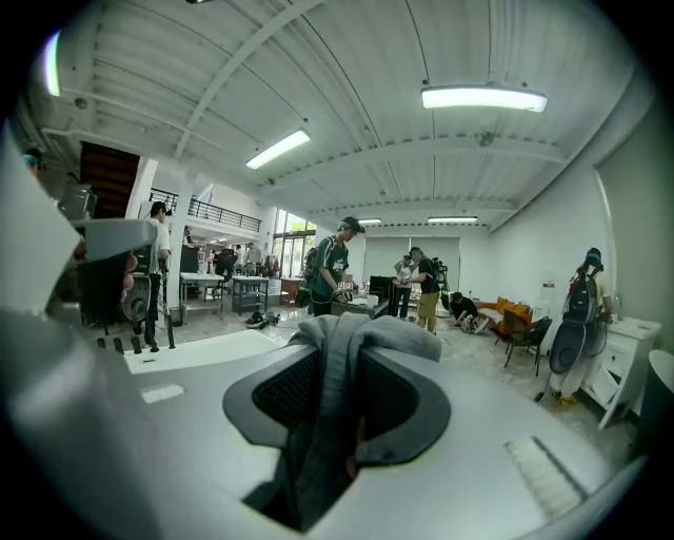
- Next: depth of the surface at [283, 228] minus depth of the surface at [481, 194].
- By about 2.73 m.
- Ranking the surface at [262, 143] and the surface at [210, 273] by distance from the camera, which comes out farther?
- The surface at [210, 273], I'd say.
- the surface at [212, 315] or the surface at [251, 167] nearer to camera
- Going with the surface at [251, 167].
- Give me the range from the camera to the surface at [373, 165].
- Estimated at 2.32 m.
